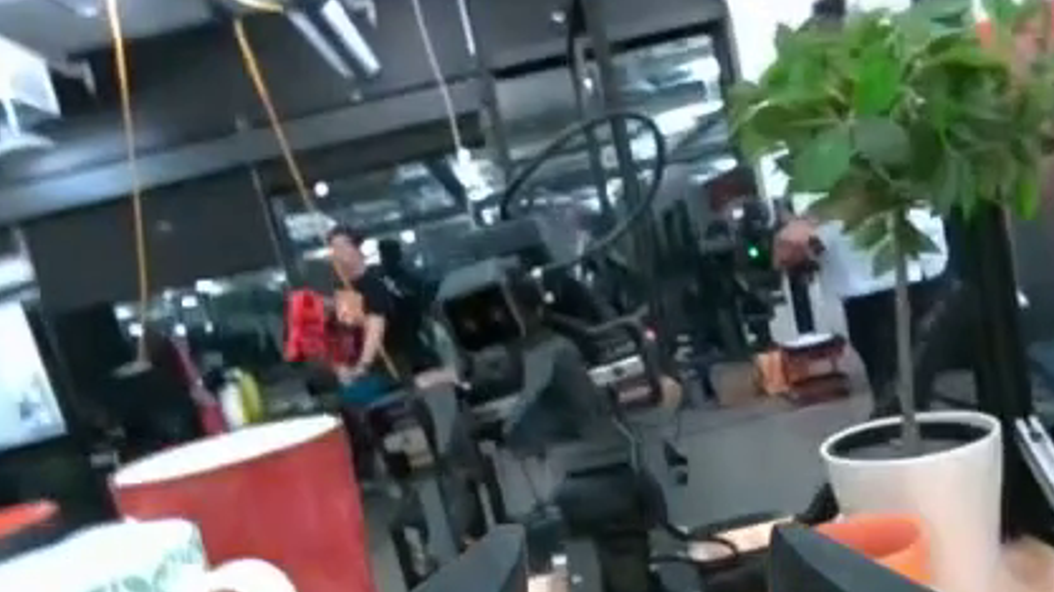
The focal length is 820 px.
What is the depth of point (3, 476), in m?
4.807
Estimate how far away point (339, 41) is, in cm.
473.7
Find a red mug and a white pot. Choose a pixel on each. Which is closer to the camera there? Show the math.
Red mug: at (259, 484), depth: about 32.4 cm
White pot: at (938, 487), depth: about 64.2 cm
Depths: 32.4 < 64.2
Answer: red mug
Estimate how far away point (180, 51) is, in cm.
469.7
